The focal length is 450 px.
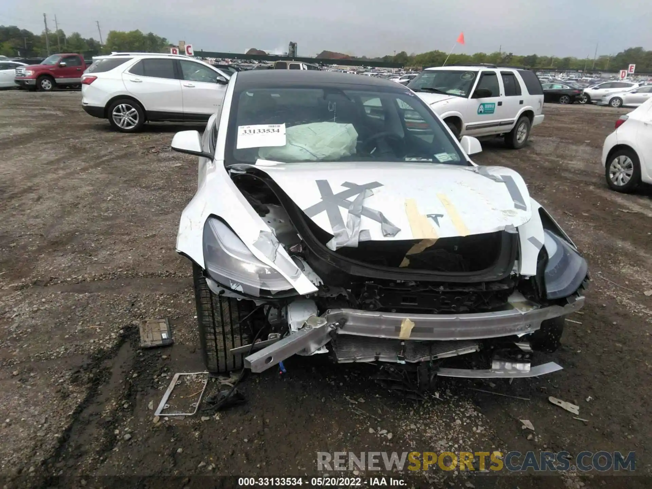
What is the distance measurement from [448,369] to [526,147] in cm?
963

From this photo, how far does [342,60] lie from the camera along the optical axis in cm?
3866

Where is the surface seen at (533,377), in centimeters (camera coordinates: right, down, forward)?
(122, 78, 261)

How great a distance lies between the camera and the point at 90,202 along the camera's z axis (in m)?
5.46

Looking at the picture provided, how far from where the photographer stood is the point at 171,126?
1117 cm

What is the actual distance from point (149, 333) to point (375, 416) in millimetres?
1554

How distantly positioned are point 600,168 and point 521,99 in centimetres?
227

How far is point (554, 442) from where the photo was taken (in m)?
2.29

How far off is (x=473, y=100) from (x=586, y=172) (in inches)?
97.7

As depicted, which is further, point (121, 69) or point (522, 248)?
point (121, 69)

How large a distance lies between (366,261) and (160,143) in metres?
7.92

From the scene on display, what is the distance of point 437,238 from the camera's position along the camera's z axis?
2164 millimetres

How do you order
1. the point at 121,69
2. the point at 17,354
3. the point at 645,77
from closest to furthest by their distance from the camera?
the point at 17,354, the point at 121,69, the point at 645,77

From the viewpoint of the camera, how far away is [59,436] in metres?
2.12

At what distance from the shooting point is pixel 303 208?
2283 mm

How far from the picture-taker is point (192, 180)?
665cm

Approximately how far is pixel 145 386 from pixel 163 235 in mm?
2360

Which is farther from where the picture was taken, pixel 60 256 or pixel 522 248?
pixel 60 256

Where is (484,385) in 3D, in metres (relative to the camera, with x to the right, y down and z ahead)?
(0.95, 0.85, 2.67)

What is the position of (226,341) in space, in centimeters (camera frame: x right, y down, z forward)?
(-54, 52, 240)

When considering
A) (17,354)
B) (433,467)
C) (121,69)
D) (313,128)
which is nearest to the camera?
(433,467)

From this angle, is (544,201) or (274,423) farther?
(544,201)

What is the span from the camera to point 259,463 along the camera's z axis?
207 cm
